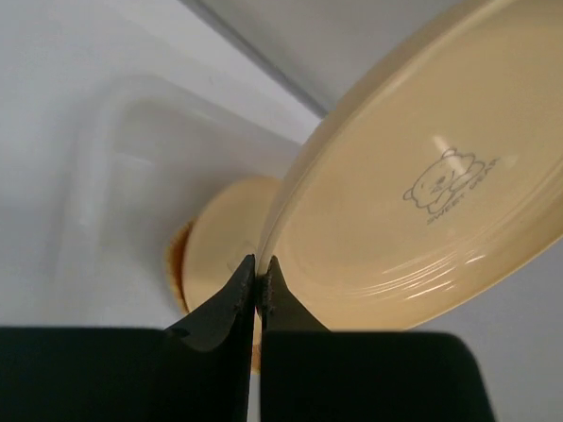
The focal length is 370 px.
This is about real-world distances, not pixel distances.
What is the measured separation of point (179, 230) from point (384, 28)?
30.2 centimetres

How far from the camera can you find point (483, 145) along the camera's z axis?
16.3cm

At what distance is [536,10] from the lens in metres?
0.12

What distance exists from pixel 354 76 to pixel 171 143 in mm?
253

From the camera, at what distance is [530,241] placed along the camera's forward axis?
21.5 centimetres

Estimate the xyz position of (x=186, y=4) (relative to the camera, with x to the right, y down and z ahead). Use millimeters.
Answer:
(-105, -229, 411)

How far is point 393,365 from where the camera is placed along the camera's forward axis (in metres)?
0.03

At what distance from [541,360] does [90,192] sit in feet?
2.63

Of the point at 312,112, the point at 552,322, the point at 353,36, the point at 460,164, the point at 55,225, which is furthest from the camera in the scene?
the point at 552,322

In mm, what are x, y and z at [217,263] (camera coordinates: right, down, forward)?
(-70, 58, 407)

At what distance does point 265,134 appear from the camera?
1.671 feet

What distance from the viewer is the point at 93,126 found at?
0.34 meters

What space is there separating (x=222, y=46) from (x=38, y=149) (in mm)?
244

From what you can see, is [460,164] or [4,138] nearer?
[460,164]

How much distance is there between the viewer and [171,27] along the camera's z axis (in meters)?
0.40

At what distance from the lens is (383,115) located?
0.13 meters

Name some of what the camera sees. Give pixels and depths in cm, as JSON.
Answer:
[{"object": "orange dish", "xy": [174, 263], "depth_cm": 36.4}, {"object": "lifted plate", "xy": [428, 197], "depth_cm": 17.6}]

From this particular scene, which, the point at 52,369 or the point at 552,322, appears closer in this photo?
the point at 52,369
